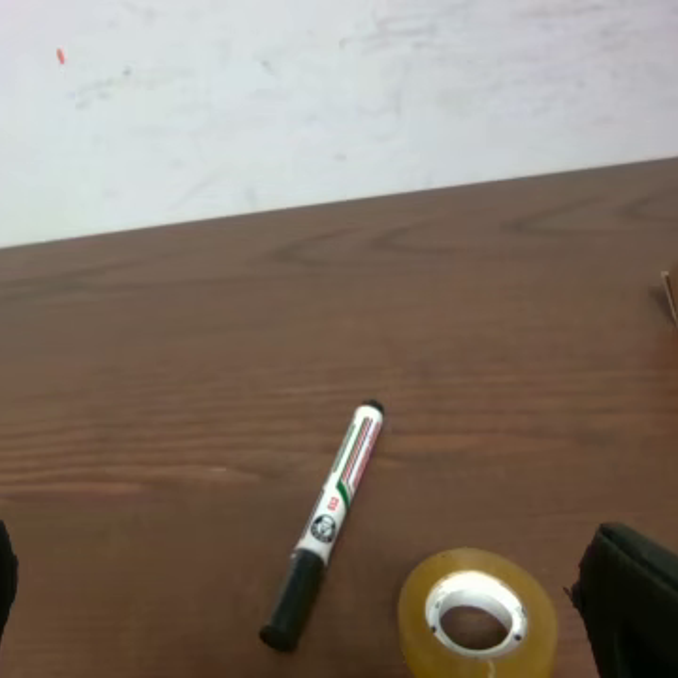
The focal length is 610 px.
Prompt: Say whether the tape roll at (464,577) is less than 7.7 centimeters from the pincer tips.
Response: no

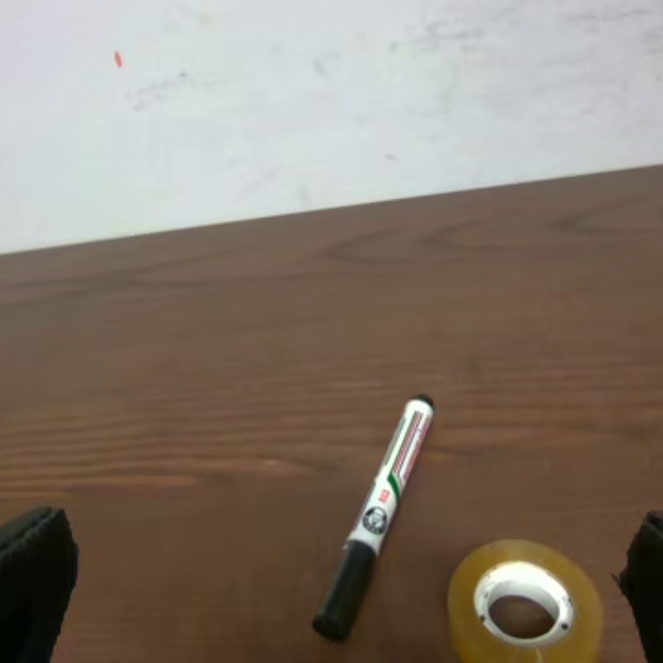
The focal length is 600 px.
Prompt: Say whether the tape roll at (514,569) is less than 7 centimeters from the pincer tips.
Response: no

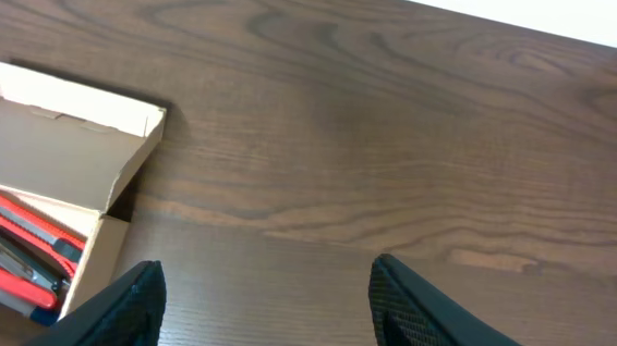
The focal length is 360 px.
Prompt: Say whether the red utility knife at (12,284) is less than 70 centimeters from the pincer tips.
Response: yes

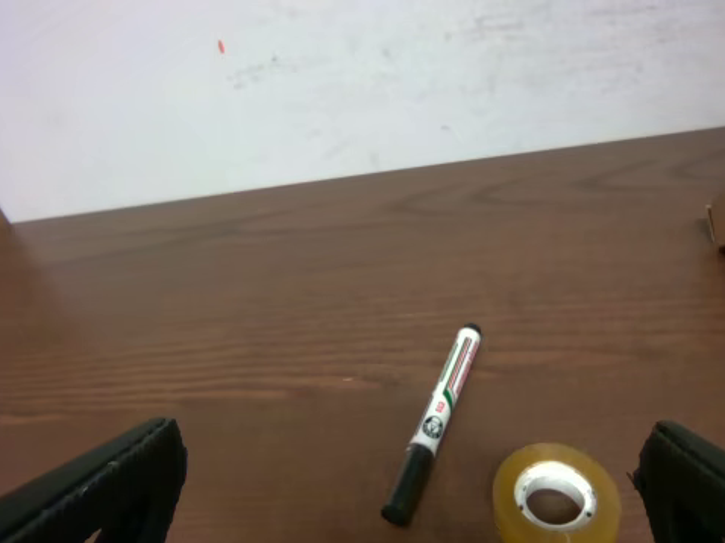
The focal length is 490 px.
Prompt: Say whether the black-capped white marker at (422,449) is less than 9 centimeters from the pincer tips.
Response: no

